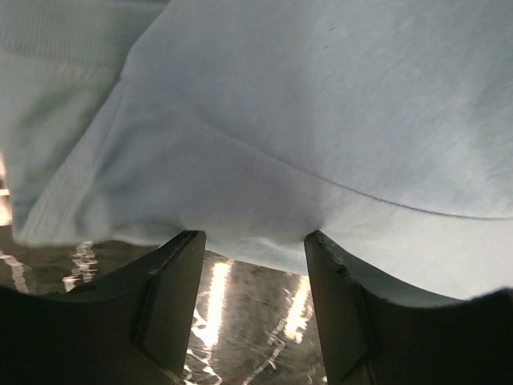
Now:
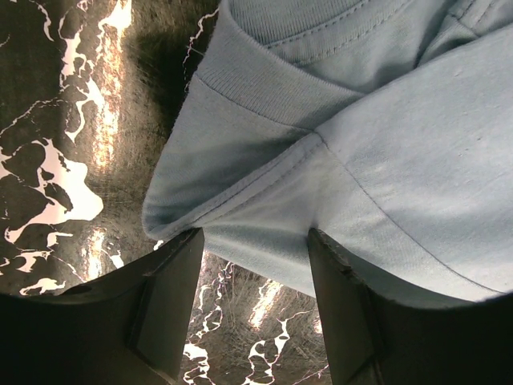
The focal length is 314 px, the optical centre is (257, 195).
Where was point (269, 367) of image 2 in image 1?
[206, 365]
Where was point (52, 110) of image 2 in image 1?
out of view
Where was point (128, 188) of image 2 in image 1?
out of view
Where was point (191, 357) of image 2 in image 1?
hidden
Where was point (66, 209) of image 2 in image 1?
out of view
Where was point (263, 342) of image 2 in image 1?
hidden
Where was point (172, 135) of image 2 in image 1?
out of view
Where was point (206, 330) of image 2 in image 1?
hidden
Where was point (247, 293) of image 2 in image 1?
hidden
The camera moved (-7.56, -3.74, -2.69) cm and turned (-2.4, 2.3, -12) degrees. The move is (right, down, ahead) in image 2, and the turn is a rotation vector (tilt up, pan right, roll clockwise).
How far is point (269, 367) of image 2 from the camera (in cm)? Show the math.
Same point in image 1: (206, 365)
Lens distortion: small
Corrected for the turn = (206, 365) rotated by (2.4, -2.3, 12) degrees = (162, 335)
Disparity in x = 162 - 269 = -107 px
Pixels from centre = 162 - 257 = -95 px
Depth = (focal length * move right - pixels from centre * move ahead) / disparity = (314 * (-7.56) - (-95) * (-2.69)) / (-107) = (-2373.84 - 255.55) / (-107) = -2629.39 / (-107) = 24.6 cm
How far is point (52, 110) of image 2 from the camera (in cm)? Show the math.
Same point in image 1: out of view, so can't triangulate
Estimated depth ≈ 11.0 cm
